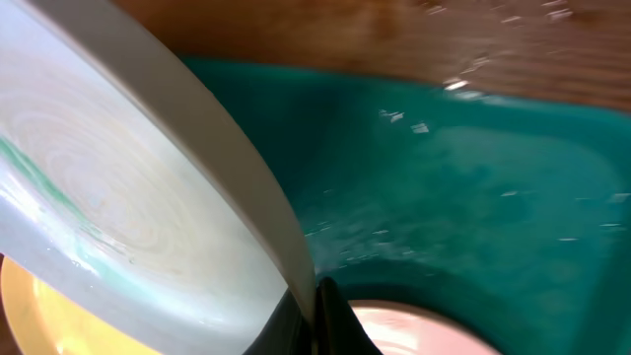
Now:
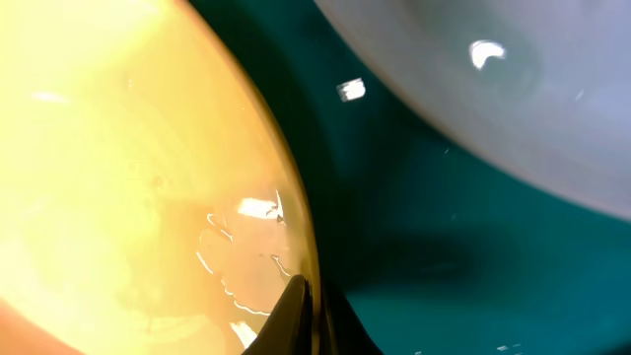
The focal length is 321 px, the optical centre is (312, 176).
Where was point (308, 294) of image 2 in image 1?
on the gripper
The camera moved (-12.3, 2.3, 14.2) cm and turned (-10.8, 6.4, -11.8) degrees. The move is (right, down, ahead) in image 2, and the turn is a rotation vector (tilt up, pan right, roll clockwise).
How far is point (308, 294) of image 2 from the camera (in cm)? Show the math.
Same point in image 1: it moves with the camera, so can't triangulate
Depth ≈ 8.4 cm
